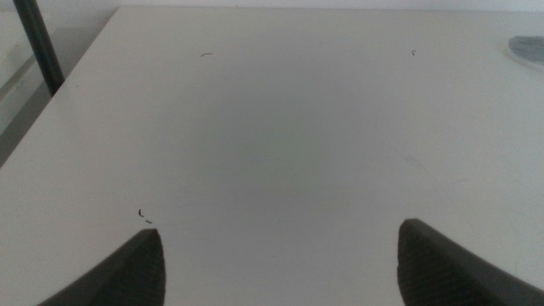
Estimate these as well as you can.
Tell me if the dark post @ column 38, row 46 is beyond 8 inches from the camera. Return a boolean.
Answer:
True
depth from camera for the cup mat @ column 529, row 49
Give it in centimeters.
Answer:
47.8 centimeters.
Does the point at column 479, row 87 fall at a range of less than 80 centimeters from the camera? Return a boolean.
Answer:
True
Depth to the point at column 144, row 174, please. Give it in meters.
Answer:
0.305 meters.
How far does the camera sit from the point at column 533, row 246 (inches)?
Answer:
10.1 inches.
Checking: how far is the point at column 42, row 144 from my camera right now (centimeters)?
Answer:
33.1 centimeters.
